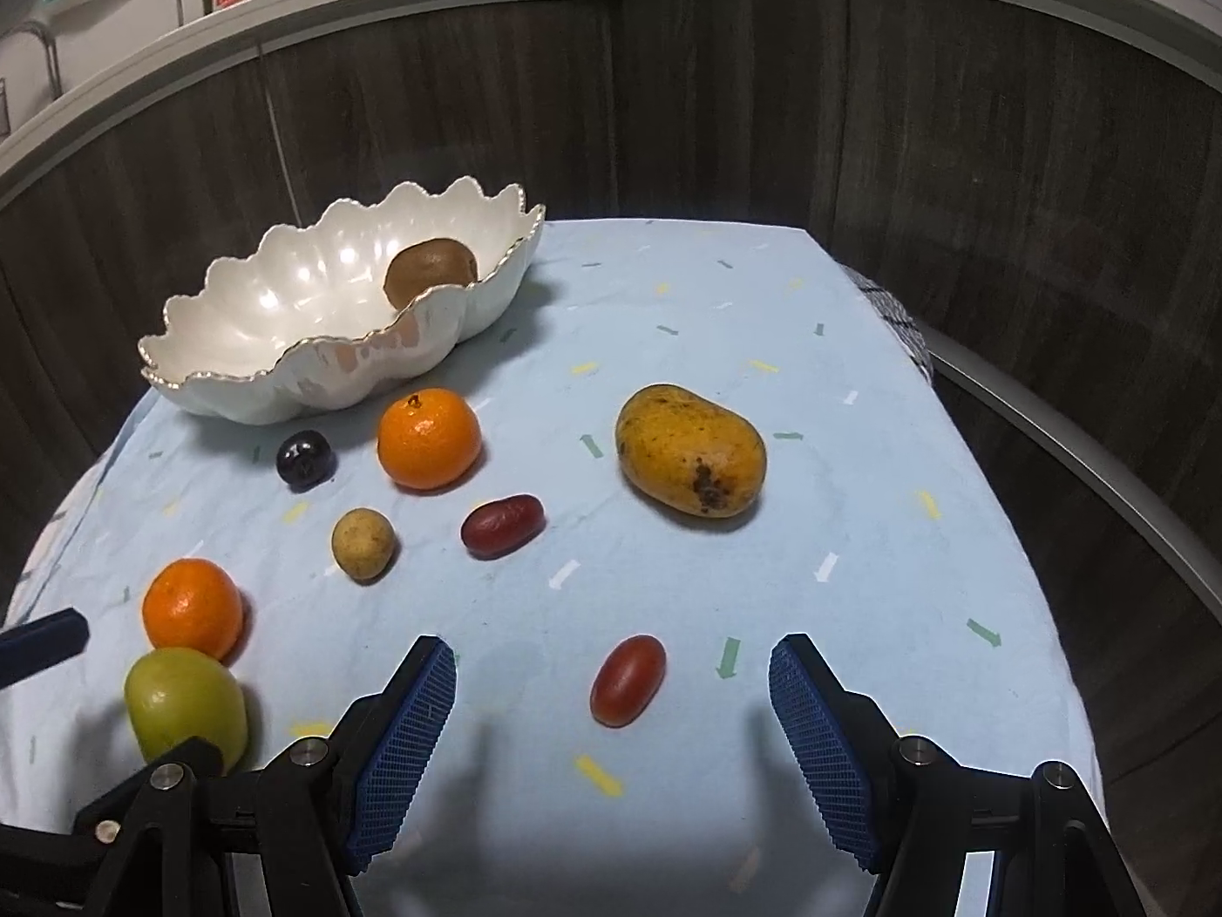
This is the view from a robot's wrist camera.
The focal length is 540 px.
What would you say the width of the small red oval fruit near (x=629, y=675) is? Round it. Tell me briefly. Around 2 cm across.
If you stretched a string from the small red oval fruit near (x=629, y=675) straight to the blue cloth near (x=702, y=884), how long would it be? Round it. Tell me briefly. Close to 7 cm.
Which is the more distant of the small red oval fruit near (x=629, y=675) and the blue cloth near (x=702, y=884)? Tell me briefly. Farther: the small red oval fruit
